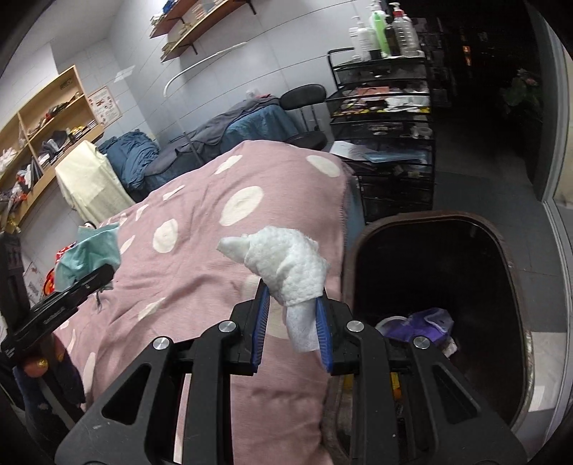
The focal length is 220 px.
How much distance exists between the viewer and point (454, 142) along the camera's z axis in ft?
4.814

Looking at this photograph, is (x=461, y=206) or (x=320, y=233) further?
(x=461, y=206)

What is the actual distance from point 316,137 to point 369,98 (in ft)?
2.012

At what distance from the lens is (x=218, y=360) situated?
0.194 feet

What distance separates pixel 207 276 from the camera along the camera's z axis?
7.81 inches

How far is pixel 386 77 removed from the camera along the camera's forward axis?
0.549 m

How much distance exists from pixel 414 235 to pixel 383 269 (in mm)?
72

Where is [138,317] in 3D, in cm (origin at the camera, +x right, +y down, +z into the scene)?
(-20.6, 11.6, 22.7)

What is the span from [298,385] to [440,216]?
9.99 inches

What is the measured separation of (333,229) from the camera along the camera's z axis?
29.6cm

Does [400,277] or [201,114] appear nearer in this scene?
[400,277]

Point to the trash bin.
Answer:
[516, 286]

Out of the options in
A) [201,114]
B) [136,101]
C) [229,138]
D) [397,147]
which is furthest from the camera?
[136,101]

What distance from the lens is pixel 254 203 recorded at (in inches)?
11.42

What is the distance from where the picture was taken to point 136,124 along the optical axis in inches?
88.78

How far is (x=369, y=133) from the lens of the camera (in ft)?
1.977

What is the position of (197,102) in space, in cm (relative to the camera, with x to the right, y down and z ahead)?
(-89.4, -122.4, 170.7)

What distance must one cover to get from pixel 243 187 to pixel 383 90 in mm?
560
